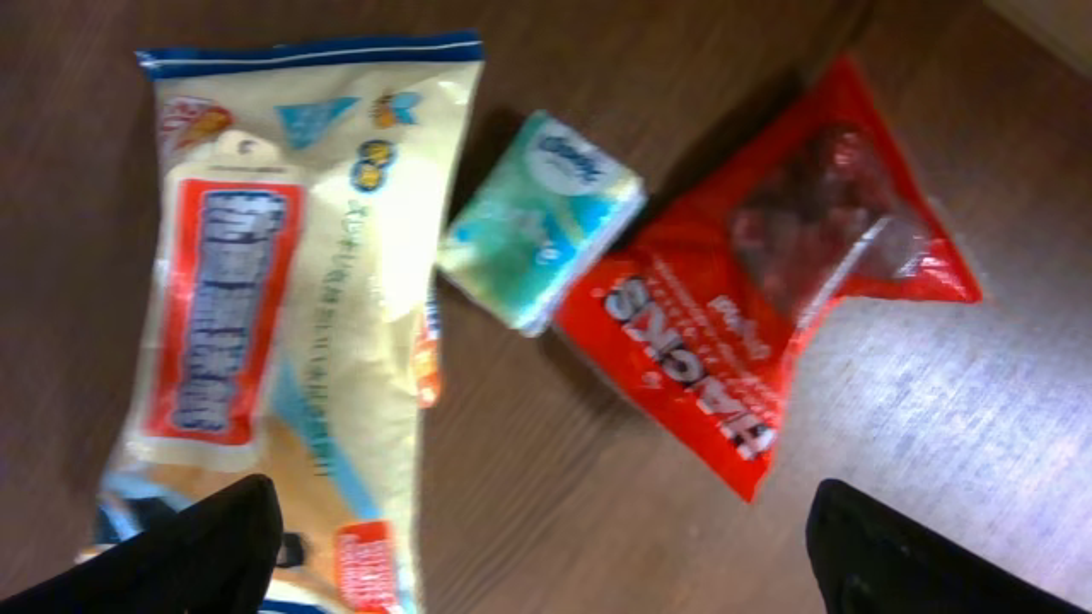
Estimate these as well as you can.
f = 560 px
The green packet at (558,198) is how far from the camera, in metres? Approx. 0.211 metres.
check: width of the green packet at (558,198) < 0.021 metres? No.
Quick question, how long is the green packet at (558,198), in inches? Approx. 3.0 inches.
